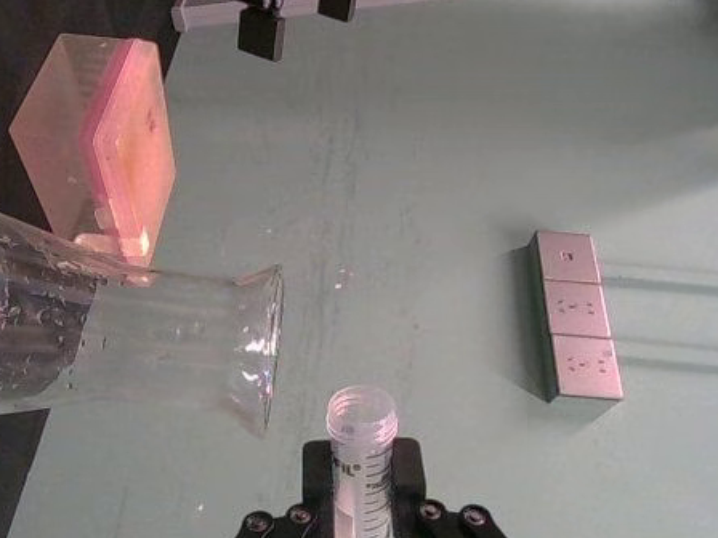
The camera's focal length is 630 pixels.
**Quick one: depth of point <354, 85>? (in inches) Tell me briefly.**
Point <354, 85> has a depth from the camera of 42.8 inches.

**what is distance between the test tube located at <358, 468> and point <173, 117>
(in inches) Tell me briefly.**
Measured in 3D, the distance from the test tube located at <358, 468> to point <173, 117> is 37.3 inches.

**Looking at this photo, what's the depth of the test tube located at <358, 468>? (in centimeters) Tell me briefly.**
In camera coordinates, the test tube located at <358, 468> has a depth of 15.2 centimeters.

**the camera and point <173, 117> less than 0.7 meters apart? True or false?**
False.

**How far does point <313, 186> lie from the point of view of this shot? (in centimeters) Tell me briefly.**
In this image, the depth of point <313, 186> is roughly 96.4 centimeters.

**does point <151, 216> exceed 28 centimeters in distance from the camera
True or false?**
True.

